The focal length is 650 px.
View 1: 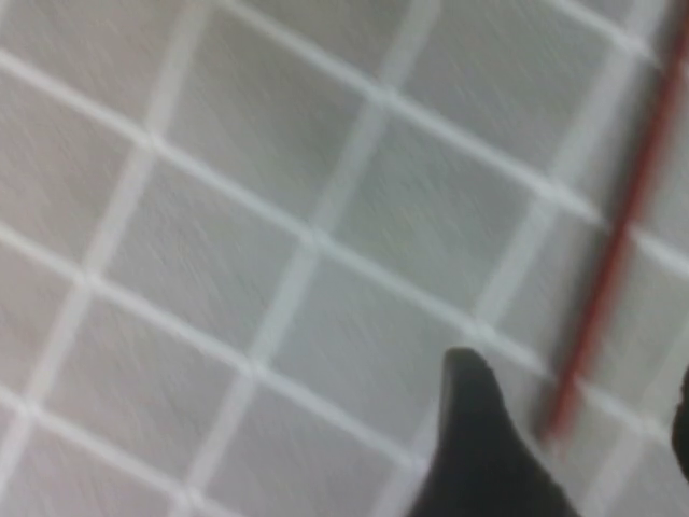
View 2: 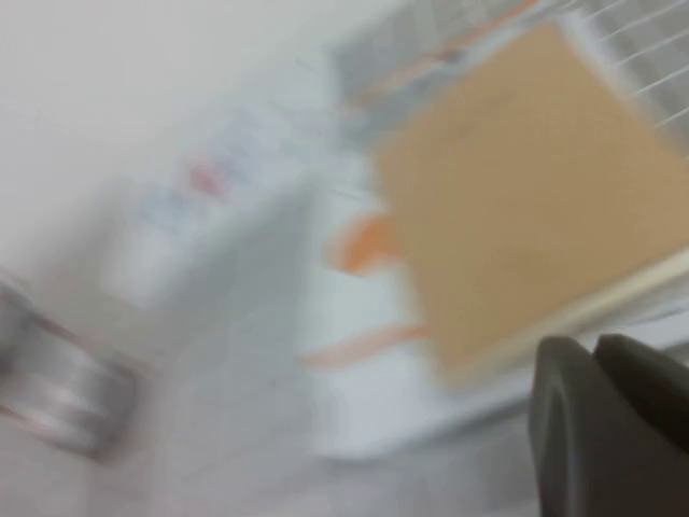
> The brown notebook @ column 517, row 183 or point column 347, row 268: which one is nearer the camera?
The brown notebook @ column 517, row 183
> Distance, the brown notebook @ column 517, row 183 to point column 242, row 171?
Around 348 mm
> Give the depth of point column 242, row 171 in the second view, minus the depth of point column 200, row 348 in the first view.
435 mm
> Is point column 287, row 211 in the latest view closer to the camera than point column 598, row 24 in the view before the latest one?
No
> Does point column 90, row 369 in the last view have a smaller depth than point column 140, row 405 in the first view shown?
No
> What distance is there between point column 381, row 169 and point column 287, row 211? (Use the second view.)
Around 156 mm
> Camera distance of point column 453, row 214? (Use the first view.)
Around 167 mm
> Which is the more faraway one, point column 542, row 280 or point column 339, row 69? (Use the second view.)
Point column 339, row 69
